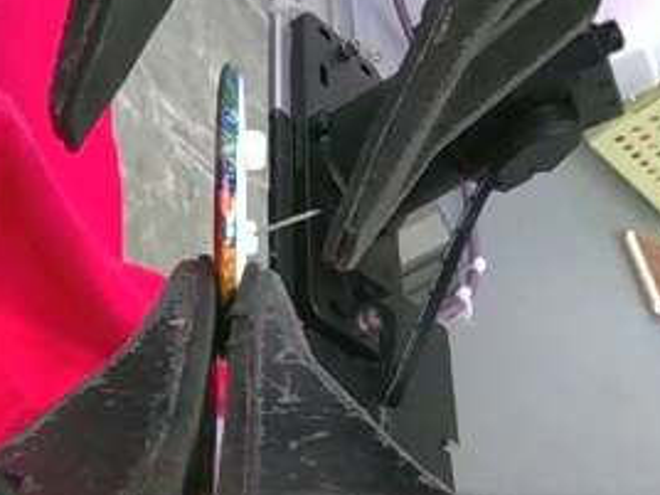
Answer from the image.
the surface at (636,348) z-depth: 78.3 cm
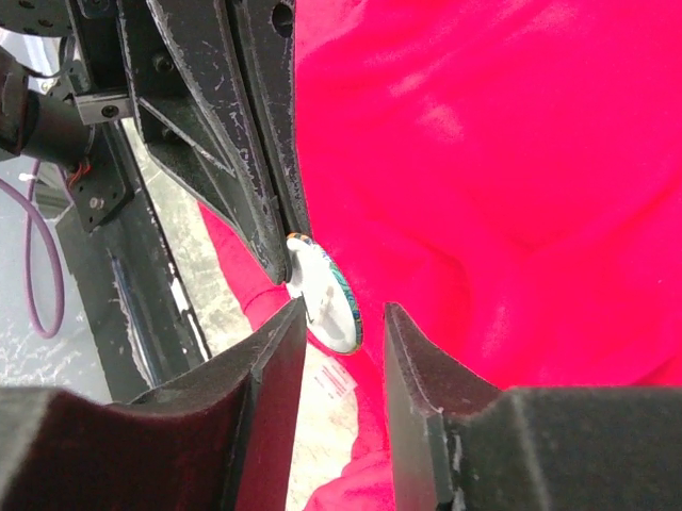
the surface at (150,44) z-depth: 14.9 cm
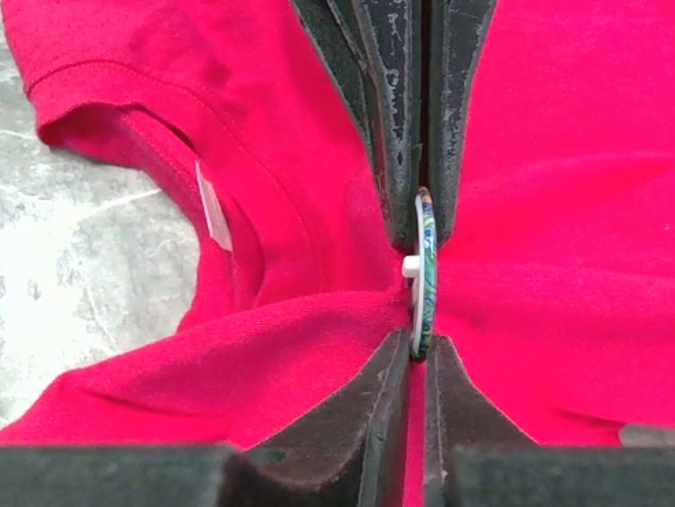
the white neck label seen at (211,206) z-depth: 23.1 cm
